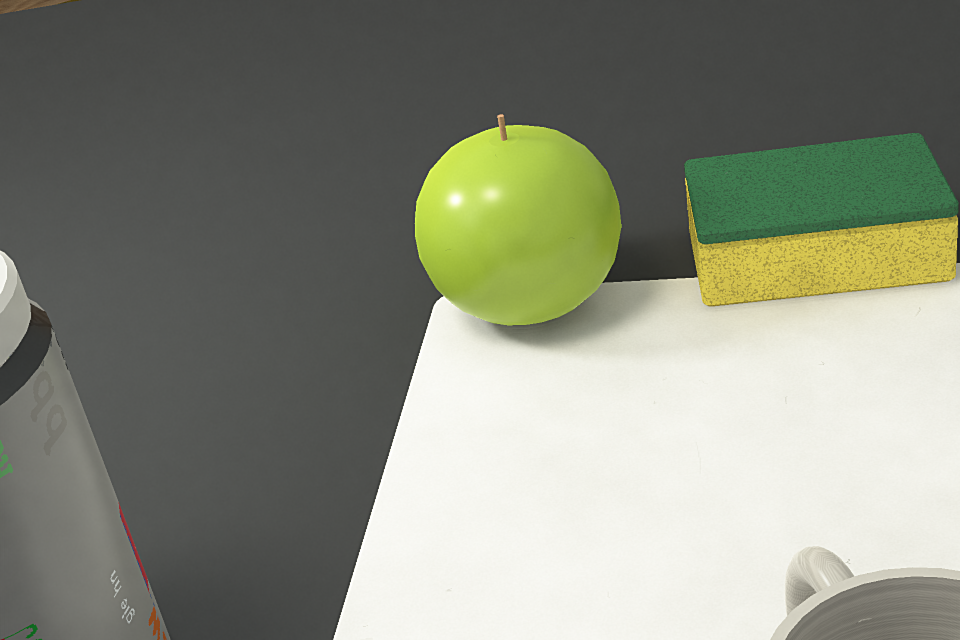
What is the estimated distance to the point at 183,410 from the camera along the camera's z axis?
0.564 m

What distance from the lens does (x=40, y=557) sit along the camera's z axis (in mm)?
366

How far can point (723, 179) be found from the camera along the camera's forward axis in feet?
1.903

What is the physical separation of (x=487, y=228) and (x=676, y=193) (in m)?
0.157

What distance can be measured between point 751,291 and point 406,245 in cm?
17.3

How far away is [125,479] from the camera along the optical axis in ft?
1.739

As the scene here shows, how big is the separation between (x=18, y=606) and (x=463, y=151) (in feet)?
0.849

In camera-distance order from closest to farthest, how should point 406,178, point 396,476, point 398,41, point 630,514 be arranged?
point 630,514, point 396,476, point 406,178, point 398,41

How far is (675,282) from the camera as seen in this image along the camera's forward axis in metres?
0.586

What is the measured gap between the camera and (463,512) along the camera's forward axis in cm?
48.2

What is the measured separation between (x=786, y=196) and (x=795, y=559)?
241mm

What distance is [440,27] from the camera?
34.87 inches

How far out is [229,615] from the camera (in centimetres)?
45.8

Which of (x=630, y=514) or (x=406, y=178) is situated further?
(x=406, y=178)

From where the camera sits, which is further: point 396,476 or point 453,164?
point 453,164

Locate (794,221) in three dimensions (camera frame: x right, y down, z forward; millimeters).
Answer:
(123, -39, 543)

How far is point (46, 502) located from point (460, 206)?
0.722ft

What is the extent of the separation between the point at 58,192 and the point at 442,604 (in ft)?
1.367

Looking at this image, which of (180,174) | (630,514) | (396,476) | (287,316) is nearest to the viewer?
(630,514)

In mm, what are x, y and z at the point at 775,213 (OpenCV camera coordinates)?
(117, -42, 550)

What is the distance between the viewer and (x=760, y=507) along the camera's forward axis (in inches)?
18.16

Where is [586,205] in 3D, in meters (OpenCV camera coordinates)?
(0.041, -0.044, 0.536)

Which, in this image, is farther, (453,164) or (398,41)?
(398,41)
